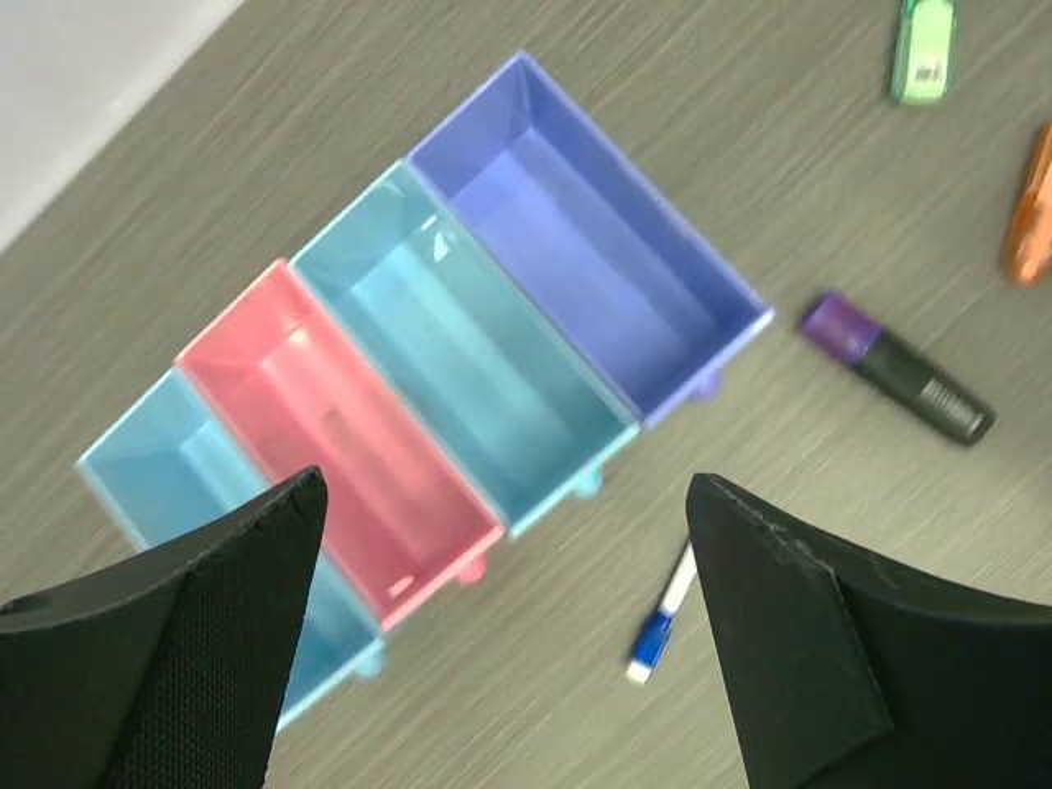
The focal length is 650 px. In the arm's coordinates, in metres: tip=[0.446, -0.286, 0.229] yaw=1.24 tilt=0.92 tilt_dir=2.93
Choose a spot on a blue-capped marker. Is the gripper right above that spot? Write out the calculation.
Blue-capped marker: at (655, 633)
Where the gripper would land: (573, 444)
Error right in the picture ≈ 0.044 m
Error up in the picture ≈ -0.100 m
Picture right, in the arm's axes = (cos(yaw), sin(yaw)) = (cos(1.24), sin(1.24)) = (0.325, 0.946)
Picture up, in the arm's axes = (-sin(yaw), cos(yaw)) = (-0.946, 0.325)
Move = error right × picture right + error up × picture up = 0.044 × (0.325, 0.946) + (-0.100) × (-0.946, 0.325) = (0.109, 0.009) m
Target = tip + move = (0.446, -0.286) + (0.109, 0.009) = (0.555, -0.277) m
Distance to move = √(0.109² + 0.009²) = 0.109 m
Lined up (within 0.02 m)? 0.109 ≥ 0.02, so no
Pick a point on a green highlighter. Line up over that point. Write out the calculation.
Green highlighter: at (922, 78)
Where the gripper would land: (573, 444)
Error right in the picture ≈ 0.179 m
Error up in the picture ≈ 0.186 m
Picture right, in the arm's axes = (cos(yaw), sin(yaw)) = (cos(1.24), sin(1.24)) = (0.325, 0.946)
Picture up, in the arm's axes = (-sin(yaw), cos(yaw)) = (-0.946, 0.325)
Move = error right × picture right + error up × picture up = 0.179 × (0.325, 0.946) + 0.186 × (-0.946, 0.325) = (-0.118, 0.230) m
Target = tip + move = (0.446, -0.286) + (-0.118, 0.230) = (0.328, -0.056) m
Distance to move = √((-0.118)² + 0.230²) = 0.259 m
Already lined up (within 0.02 m)? 0.259 ≥ 0.02, so no
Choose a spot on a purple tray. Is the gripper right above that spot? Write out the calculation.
Purple tray: at (589, 239)
Where the gripper would land: (573, 444)
Error right in the picture ≈ 0.009 m
Error up in the picture ≈ 0.113 m
Picture right, in the arm's axes = (cos(yaw), sin(yaw)) = (cos(1.24), sin(1.24)) = (0.325, 0.946)
Picture up, in the arm's axes = (-sin(yaw), cos(yaw)) = (-0.946, 0.325)
Move = error right × picture right + error up × picture up = 0.009 × (0.325, 0.946) + 0.113 × (-0.946, 0.325) = (-0.104, 0.045) m
Target = tip + move = (0.446, -0.286) + (-0.104, 0.045) = (0.342, -0.241) m
Distance to move = √((-0.104)² + 0.045²) = 0.113 m
Lined up (within 0.02 m)? 0.113 ≥ 0.02, so no
